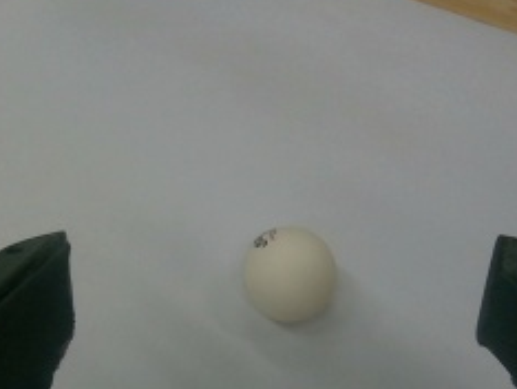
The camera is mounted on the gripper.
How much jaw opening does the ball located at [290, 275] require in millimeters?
38 millimetres
